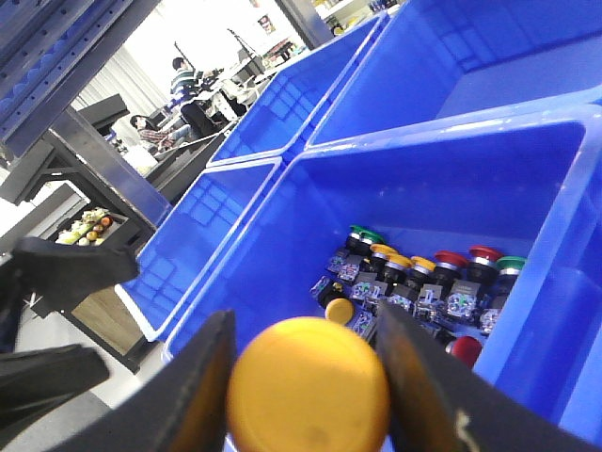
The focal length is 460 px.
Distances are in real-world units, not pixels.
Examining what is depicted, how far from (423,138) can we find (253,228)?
0.271 metres

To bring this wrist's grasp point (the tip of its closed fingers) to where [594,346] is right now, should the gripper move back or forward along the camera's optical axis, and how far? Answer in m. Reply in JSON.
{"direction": "forward", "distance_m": 0.097}

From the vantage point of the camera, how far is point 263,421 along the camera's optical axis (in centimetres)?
9.6

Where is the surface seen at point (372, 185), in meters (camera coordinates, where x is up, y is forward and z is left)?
(0.036, 0.576, -0.092)

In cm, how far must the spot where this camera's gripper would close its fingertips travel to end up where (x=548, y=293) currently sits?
19.5

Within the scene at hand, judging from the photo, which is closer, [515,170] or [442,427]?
[442,427]

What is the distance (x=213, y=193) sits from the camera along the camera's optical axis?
1053 mm

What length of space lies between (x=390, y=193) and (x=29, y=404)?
1.408 ft

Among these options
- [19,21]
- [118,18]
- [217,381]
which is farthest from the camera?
[118,18]

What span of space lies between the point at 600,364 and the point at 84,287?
0.285 m

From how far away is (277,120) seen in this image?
1141 mm

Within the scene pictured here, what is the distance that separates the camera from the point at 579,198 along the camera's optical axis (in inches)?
10.66

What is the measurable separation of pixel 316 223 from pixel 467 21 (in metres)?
0.385

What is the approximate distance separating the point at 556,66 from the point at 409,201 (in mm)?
290

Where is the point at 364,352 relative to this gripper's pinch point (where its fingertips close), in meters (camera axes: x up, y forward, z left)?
(0.001, -0.012, -0.012)

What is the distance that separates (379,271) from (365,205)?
104mm

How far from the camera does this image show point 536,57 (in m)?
0.673

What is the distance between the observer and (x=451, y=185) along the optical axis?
0.470 m

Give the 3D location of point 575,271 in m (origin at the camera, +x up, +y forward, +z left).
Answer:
(-0.032, 0.267, -0.158)

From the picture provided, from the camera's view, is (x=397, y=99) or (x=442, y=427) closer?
(x=442, y=427)

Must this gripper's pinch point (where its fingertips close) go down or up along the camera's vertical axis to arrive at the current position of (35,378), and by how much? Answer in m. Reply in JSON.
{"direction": "down", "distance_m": 0.049}

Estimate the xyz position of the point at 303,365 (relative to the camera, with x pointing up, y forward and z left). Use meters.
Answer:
(-0.033, 0.102, -0.001)

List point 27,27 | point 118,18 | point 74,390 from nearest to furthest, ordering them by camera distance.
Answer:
point 74,390, point 27,27, point 118,18

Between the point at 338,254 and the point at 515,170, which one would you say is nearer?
the point at 515,170

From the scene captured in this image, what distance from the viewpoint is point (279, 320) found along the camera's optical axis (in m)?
0.642

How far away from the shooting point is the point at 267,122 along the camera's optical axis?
113.1 centimetres

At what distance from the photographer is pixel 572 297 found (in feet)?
0.864
